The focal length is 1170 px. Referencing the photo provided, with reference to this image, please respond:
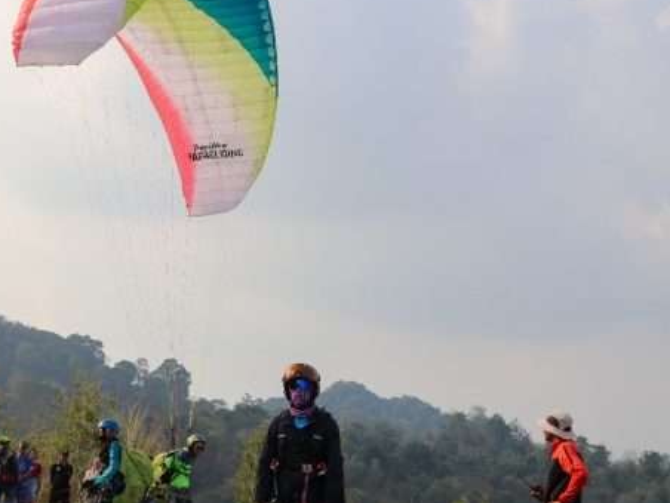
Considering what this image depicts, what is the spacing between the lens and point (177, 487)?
1548cm

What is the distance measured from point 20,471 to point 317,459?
1444 centimetres

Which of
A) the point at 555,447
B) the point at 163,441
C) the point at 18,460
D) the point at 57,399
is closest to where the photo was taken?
the point at 555,447

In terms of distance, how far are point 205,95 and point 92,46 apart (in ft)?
6.14

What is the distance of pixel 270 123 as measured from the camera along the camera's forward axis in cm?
1498

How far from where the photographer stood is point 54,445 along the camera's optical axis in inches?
1624

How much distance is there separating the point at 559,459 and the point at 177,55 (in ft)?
25.3

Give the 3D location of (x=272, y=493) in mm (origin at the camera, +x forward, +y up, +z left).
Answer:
(8119, -1684, 439)

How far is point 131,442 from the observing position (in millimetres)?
27319

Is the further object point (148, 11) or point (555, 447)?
point (148, 11)

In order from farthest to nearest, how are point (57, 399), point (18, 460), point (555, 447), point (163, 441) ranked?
point (57, 399) > point (163, 441) > point (18, 460) > point (555, 447)

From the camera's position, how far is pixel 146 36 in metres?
15.4

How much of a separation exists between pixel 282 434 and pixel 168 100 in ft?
28.1

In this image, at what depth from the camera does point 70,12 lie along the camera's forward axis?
13993mm

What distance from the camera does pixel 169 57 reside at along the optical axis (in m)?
15.4

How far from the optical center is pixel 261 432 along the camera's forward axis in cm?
4573

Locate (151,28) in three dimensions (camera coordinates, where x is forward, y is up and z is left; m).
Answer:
(15.30, 2.88, 2.37)

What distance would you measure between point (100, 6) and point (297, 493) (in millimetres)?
8016

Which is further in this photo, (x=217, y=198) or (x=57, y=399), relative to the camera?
(x=57, y=399)

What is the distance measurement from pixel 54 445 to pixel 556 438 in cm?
3328

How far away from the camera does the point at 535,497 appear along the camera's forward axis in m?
10.7

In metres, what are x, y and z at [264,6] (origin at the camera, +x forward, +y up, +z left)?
(15.25, 3.16, 0.91)

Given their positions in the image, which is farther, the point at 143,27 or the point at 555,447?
the point at 143,27
